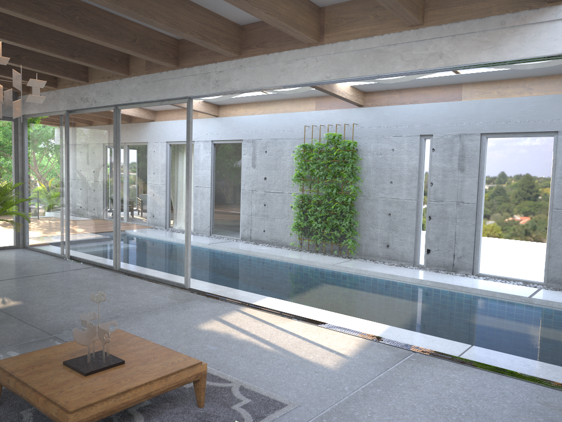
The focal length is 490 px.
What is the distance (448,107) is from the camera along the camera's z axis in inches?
343

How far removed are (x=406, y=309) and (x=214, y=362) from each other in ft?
10.3

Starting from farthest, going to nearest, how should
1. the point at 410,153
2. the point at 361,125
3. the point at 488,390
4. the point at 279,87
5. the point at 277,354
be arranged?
the point at 361,125, the point at 410,153, the point at 279,87, the point at 277,354, the point at 488,390

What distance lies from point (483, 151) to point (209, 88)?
16.1 feet

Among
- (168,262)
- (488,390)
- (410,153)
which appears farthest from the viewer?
(410,153)

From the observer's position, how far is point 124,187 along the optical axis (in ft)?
26.1

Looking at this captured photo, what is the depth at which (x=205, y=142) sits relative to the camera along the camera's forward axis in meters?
12.7

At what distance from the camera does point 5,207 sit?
8833mm

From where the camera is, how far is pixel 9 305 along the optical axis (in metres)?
6.01

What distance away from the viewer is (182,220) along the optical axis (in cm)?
709

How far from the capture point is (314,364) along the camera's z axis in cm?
442

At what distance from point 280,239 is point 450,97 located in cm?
480

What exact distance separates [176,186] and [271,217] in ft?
14.8

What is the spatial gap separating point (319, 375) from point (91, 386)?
1.91 m

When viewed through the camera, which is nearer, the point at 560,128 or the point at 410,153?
the point at 560,128

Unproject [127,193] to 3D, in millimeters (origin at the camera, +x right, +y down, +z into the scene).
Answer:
(-2497, -281, 7923)

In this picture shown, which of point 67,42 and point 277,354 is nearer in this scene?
point 277,354

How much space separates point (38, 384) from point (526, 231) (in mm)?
7539

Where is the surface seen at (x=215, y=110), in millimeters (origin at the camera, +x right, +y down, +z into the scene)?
(-1669, -2550, 12389)

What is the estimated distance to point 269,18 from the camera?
4.69 metres

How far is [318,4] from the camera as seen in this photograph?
516 centimetres

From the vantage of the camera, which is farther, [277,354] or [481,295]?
[481,295]

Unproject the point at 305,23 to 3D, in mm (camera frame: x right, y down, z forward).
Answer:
(260, -1946, 5067)
